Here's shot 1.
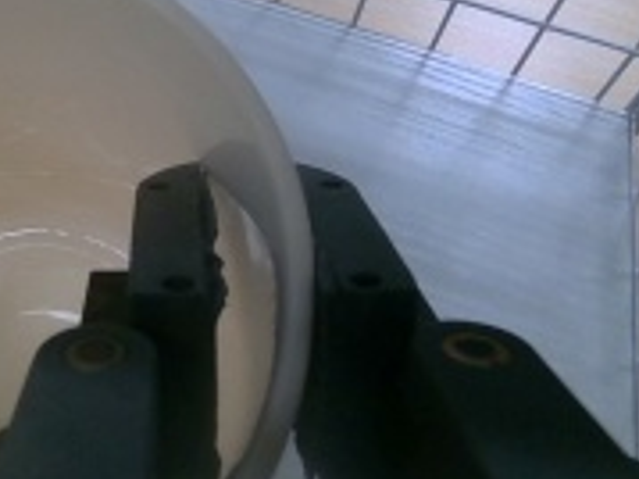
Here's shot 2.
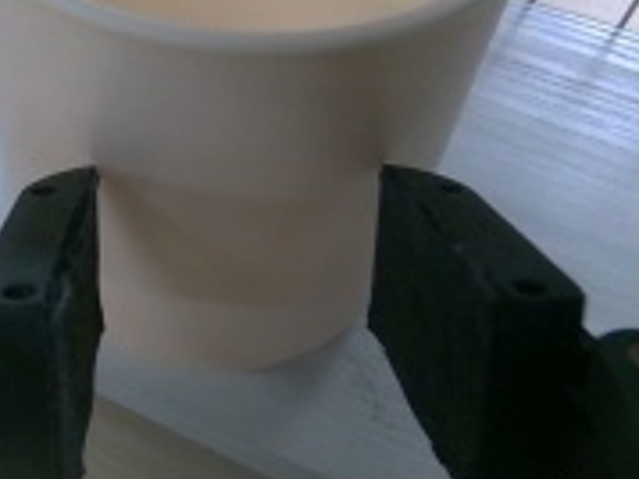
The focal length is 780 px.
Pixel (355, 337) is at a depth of 7 inches.
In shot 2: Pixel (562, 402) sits 3 inches from the camera.
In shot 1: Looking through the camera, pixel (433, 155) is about 9 inches away.
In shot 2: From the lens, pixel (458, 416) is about 3 inches away.
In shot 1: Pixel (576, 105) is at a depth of 10 inches.
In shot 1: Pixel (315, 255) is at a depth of 3 inches.
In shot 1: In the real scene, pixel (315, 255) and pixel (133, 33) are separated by 2 inches, point to point.
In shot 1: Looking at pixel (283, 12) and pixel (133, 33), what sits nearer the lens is pixel (133, 33).
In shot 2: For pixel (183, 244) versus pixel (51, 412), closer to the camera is pixel (51, 412).
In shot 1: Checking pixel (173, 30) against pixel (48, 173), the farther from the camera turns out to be pixel (48, 173).
